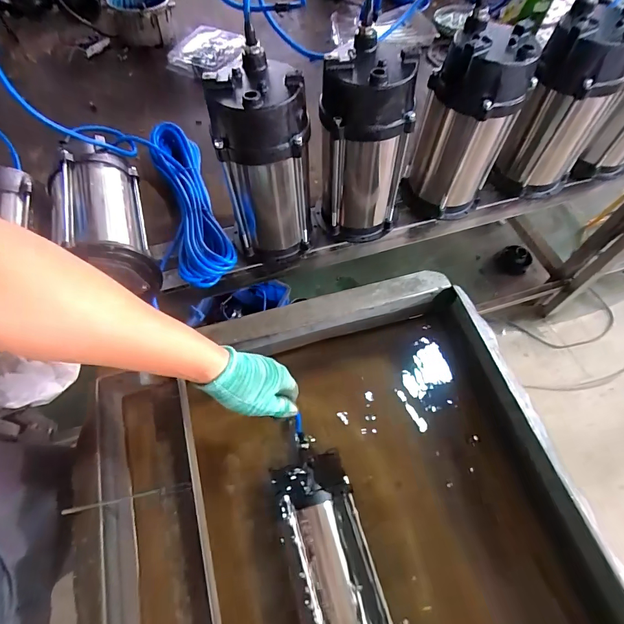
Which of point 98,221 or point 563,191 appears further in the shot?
point 563,191

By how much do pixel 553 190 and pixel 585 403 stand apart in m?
0.909

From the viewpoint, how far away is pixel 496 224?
1681 millimetres

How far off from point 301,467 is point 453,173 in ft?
1.667

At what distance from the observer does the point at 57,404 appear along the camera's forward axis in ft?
3.926

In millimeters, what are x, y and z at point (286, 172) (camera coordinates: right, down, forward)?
(-32, -177, 475)

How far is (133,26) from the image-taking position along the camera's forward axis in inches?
33.69

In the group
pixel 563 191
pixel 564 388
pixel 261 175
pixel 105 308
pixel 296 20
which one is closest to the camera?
pixel 105 308

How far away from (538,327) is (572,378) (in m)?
0.207

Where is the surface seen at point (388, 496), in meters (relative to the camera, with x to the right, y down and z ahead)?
(0.124, 0.298, 0.606)

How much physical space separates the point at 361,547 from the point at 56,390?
978 millimetres

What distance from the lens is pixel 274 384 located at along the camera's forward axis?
44.3 centimetres

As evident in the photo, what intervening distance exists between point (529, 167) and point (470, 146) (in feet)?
0.557

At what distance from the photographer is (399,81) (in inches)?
17.06

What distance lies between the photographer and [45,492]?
496mm

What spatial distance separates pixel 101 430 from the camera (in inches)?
19.23

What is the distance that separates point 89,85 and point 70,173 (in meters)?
0.550

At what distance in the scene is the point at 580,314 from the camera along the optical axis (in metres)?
1.425

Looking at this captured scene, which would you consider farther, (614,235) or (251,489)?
(614,235)

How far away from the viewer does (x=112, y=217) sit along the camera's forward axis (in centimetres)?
55.4

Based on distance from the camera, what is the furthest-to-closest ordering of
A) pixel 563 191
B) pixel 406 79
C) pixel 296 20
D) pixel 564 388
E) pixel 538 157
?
pixel 564 388 → pixel 296 20 → pixel 563 191 → pixel 538 157 → pixel 406 79

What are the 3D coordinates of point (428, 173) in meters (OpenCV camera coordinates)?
(0.197, -0.234, 0.631)

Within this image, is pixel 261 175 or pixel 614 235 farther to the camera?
pixel 614 235
